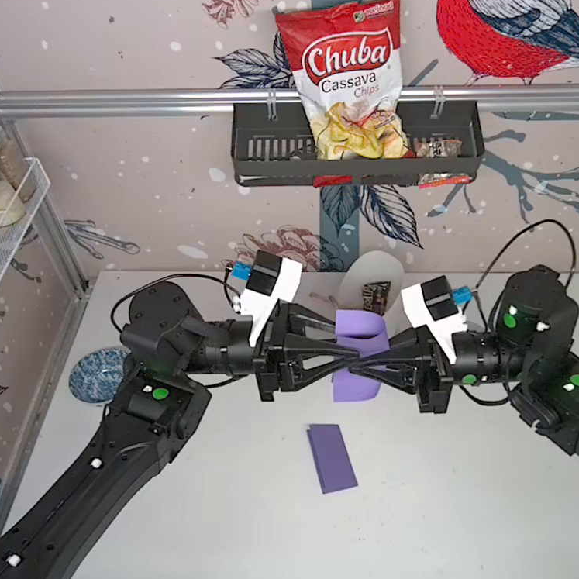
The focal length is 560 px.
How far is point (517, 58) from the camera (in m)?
0.937
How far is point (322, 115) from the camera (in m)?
0.873
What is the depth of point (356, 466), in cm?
96.7
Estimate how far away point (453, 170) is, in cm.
90.9
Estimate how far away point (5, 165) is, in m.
0.859
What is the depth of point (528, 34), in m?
0.908
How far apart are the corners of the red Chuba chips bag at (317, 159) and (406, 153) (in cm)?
14.3
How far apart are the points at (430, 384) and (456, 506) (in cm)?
39.7
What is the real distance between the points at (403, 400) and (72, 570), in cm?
35.7
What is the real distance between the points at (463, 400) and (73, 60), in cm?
80.8
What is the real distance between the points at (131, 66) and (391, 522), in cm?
85.0
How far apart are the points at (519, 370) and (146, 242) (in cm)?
88.3
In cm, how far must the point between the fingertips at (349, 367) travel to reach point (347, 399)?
4.7
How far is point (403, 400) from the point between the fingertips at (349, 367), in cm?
7.1
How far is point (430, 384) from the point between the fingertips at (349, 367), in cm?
9.0
